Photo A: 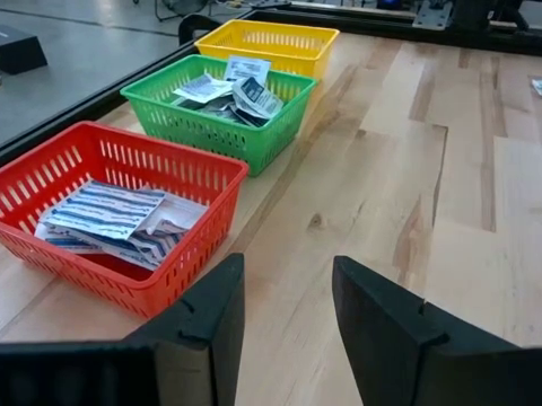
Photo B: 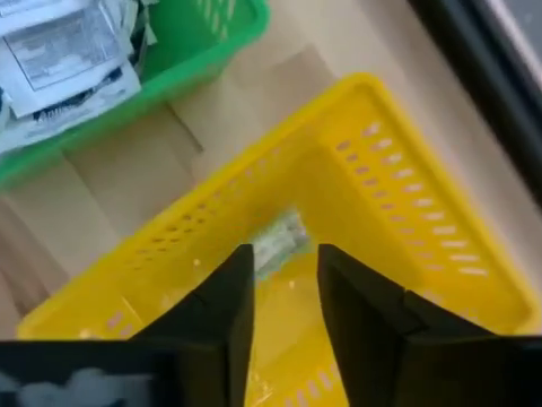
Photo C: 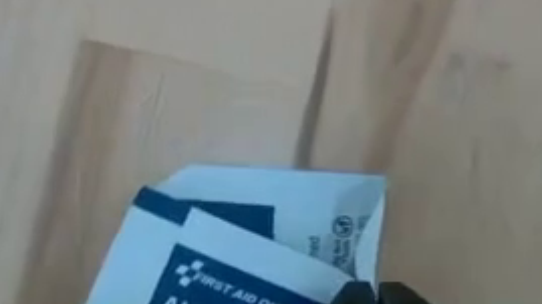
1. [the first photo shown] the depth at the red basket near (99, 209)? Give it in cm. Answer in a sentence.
The red basket near (99, 209) has a depth from the camera of 24.1 cm.
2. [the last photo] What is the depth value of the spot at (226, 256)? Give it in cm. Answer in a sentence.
The camera sees the spot at (226, 256) at a depth of 11.2 cm.
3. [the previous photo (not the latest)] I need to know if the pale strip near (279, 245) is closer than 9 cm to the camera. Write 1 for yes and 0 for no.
0
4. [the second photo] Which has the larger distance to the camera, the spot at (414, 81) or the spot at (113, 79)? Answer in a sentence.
Of the spot at (414, 81) and the spot at (113, 79), the one sitting further away is the spot at (414, 81).
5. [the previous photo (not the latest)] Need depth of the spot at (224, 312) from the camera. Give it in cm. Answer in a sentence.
The spot at (224, 312) sits 6.6 cm from the camera.
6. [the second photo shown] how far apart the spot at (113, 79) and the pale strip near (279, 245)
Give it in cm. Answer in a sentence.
As the crow flies, the spot at (113, 79) to the pale strip near (279, 245) is 9.7 cm.
